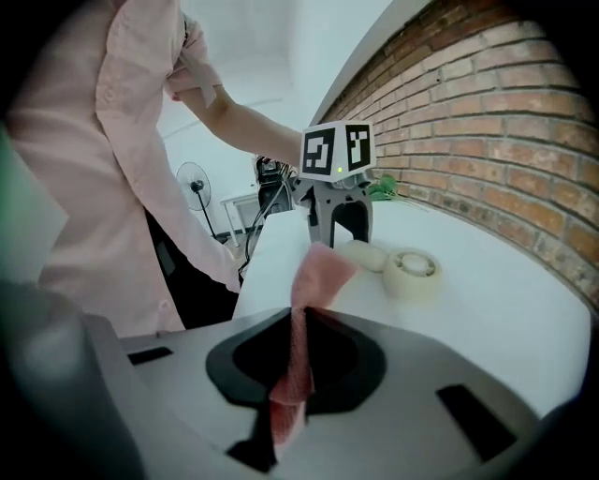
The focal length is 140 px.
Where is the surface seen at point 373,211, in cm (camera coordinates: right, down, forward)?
(25.1, -8.6, 44.5)

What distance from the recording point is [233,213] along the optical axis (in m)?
2.21

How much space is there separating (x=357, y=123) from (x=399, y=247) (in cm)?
23.4

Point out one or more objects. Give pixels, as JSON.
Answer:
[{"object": "cloth", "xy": [317, 277]}]

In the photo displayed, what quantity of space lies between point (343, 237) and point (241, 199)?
2.03 metres

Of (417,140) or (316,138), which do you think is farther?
(417,140)

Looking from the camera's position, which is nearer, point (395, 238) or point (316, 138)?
point (316, 138)

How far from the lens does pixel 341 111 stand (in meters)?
0.86

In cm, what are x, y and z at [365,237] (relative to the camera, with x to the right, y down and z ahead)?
(11.4, 0.2, 23.3)

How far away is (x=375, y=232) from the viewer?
0.31 meters

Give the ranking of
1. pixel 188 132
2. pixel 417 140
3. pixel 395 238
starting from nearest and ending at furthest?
pixel 395 238 < pixel 417 140 < pixel 188 132

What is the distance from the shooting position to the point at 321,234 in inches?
7.36

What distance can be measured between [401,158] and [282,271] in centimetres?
66.2

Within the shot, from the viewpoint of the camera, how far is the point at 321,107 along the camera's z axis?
93.4 centimetres

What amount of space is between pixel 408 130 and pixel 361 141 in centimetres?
53.3

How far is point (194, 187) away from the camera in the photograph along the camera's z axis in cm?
184.6

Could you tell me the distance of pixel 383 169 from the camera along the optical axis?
2.078 feet

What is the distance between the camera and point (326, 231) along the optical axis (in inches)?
7.33
